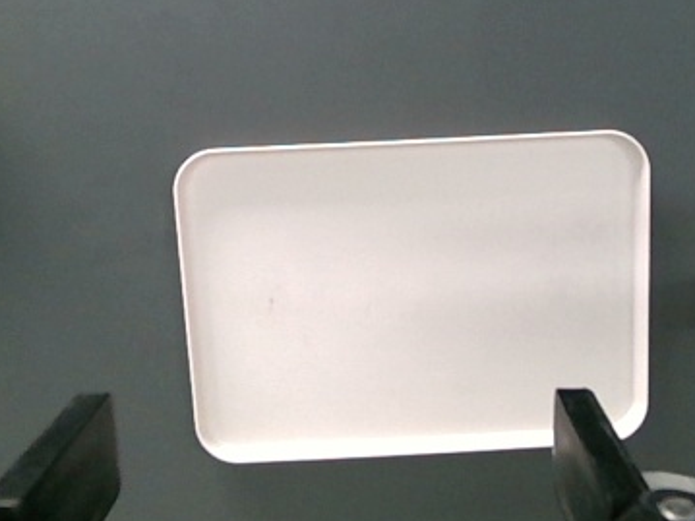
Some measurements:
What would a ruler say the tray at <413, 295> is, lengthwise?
Maybe 371 mm.
